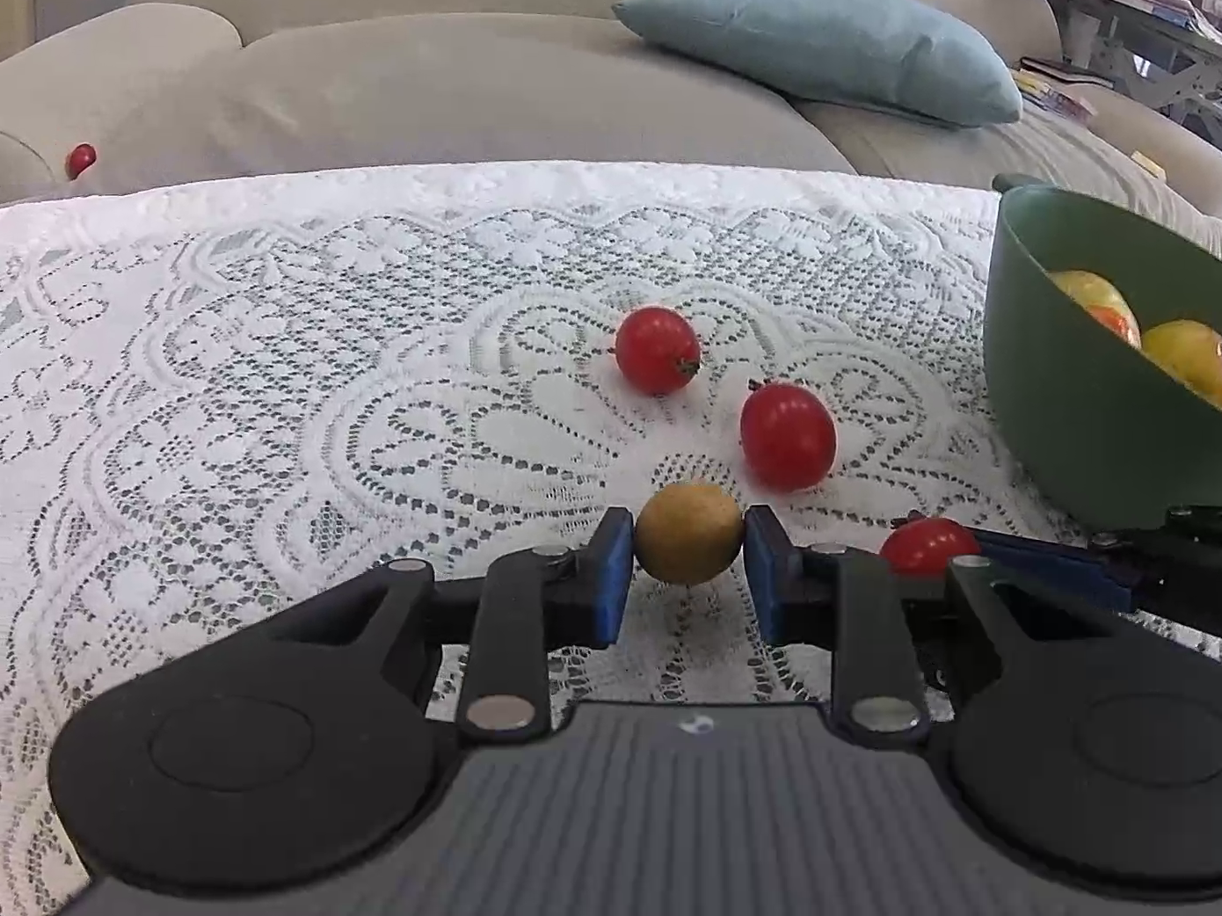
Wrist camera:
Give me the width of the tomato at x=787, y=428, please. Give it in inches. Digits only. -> 1.2
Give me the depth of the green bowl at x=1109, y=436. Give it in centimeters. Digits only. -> 17.2
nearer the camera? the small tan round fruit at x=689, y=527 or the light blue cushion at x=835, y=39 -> small tan round fruit
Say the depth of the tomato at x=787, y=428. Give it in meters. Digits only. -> 0.197
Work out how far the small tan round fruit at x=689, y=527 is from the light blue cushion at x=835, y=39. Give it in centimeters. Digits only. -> 61.5
